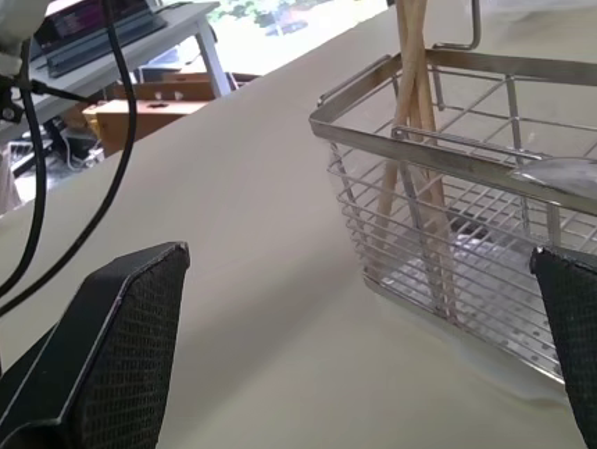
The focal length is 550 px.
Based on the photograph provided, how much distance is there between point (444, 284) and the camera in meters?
0.307

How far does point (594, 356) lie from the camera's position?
8.2 cm

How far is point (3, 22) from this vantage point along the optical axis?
0.250 meters

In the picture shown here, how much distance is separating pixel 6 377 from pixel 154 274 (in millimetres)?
26

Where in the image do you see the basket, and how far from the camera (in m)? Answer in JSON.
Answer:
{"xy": [508, 173], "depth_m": 0.198}

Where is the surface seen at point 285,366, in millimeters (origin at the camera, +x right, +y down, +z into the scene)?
(-9, 91, 349)

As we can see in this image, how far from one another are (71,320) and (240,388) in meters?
0.292

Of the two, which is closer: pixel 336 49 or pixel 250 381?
pixel 250 381

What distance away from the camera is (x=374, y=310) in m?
0.366

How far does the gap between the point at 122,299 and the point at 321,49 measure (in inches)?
30.53

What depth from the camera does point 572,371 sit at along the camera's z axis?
0.293 feet

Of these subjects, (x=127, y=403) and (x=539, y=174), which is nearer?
(x=127, y=403)

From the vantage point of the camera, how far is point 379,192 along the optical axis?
310mm

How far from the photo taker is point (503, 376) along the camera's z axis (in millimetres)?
293

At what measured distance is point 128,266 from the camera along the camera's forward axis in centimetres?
8.1

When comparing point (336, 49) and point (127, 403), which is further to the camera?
point (336, 49)

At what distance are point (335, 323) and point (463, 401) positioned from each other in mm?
101

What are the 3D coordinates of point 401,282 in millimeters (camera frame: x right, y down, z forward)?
(66, 38, 356)
